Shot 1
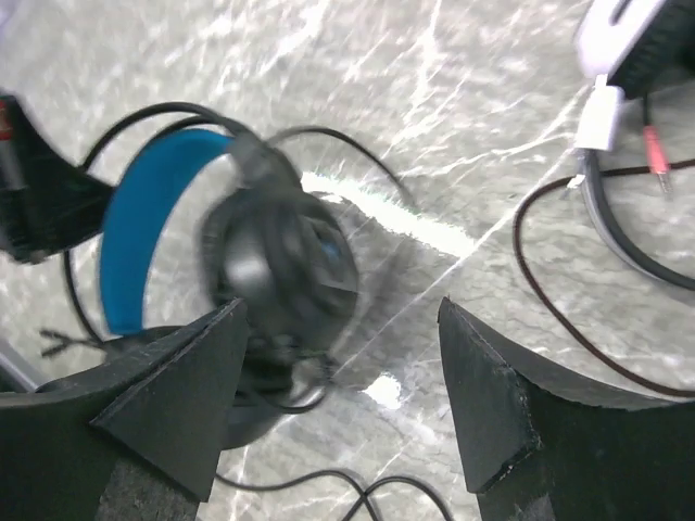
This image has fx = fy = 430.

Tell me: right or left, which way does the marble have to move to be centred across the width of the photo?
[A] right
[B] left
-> [B]
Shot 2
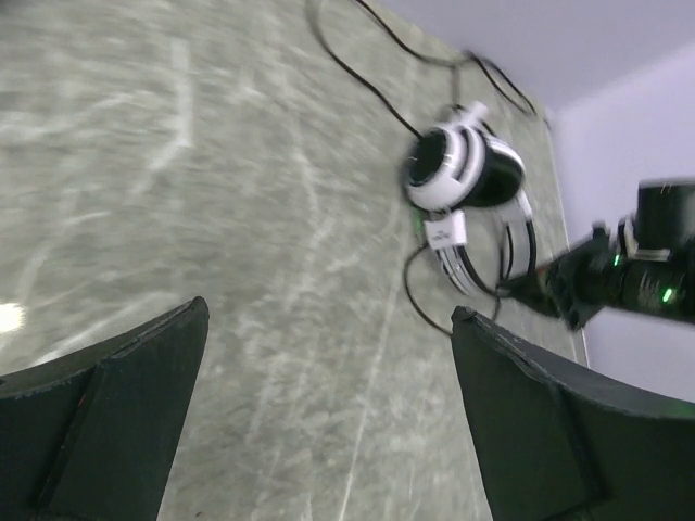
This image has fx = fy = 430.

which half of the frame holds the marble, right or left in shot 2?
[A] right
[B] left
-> [B]
